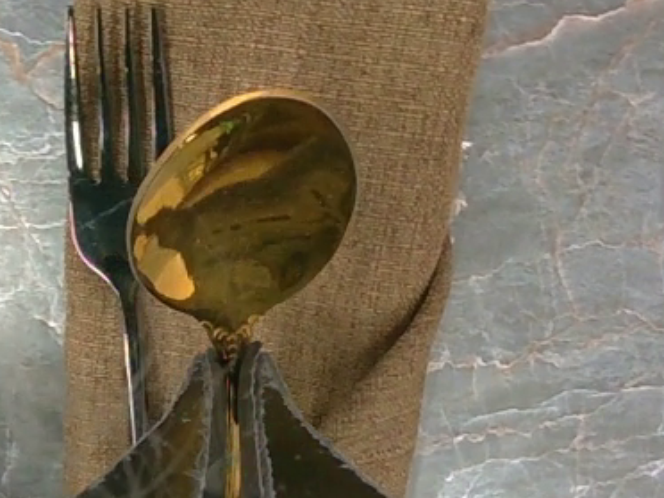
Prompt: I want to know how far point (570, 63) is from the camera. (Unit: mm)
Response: Around 198 millimeters.

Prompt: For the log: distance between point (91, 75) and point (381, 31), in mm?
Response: Around 69 millimeters.

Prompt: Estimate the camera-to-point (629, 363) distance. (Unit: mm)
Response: Around 210 millimeters.

